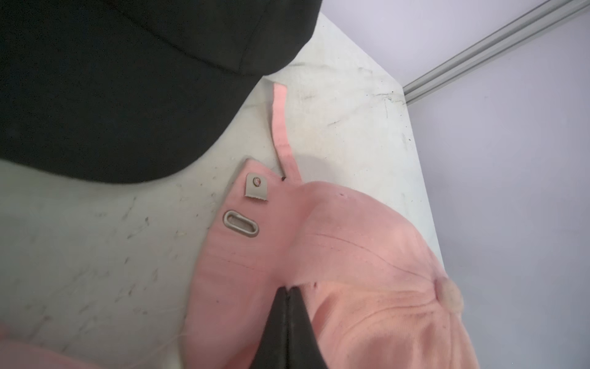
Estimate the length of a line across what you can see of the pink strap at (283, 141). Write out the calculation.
Real size ~ 8.8 cm
Opposite edges: (274, 83), (290, 180)
Size in pixels = sqrt((290 - 274)**2 + (180 - 83)**2) = 98 px
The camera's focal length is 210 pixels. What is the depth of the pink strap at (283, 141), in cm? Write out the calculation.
Depth = focal length * real size / size in pixels = 210 * 8.8 / 98 = 18.9 cm
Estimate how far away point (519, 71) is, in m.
0.361
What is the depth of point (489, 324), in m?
0.360
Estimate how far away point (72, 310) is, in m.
0.086
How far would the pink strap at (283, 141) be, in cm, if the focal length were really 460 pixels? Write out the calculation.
Depth = focal length * real size / size in pixels = 460 * 8.8 / 98 = 41.3 cm
